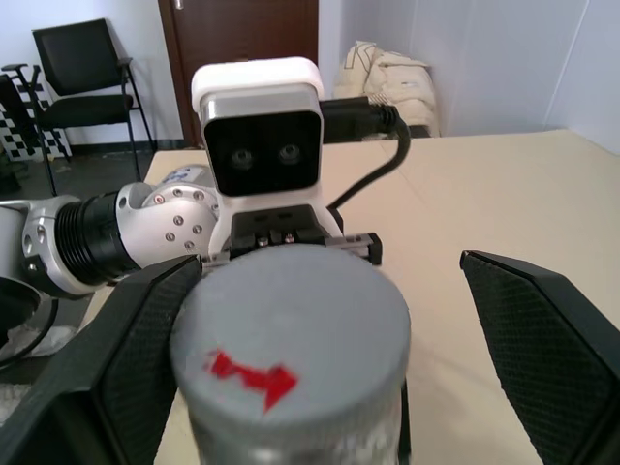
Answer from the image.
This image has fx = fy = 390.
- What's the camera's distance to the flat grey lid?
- about 0.07 m
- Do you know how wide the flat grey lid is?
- about 0.05 m
